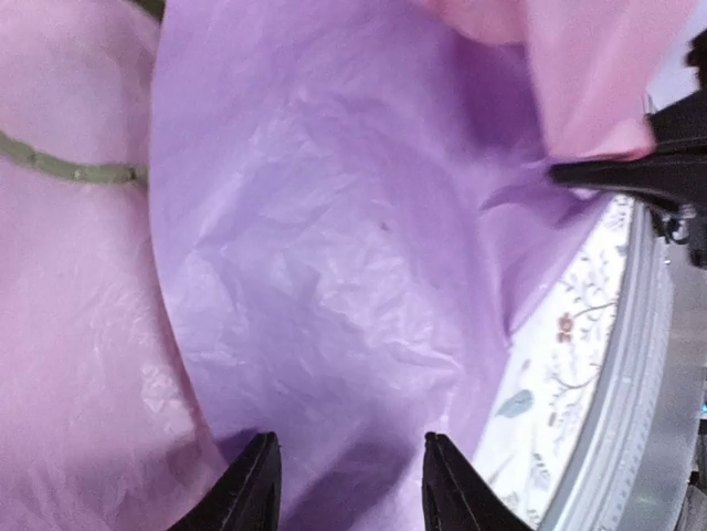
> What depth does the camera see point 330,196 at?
Its depth is about 10.3 cm.
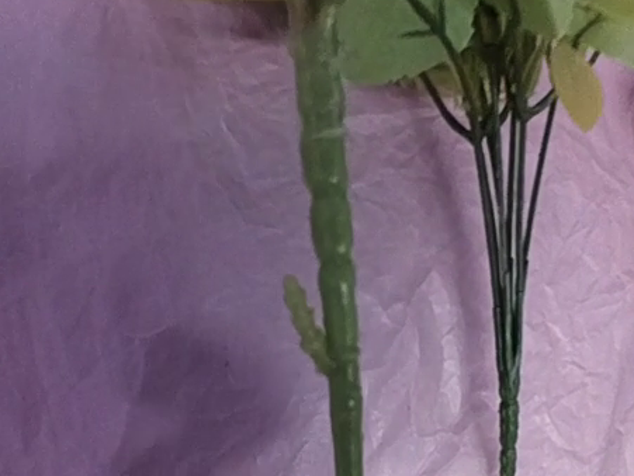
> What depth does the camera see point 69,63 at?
Its depth is about 11.7 cm.
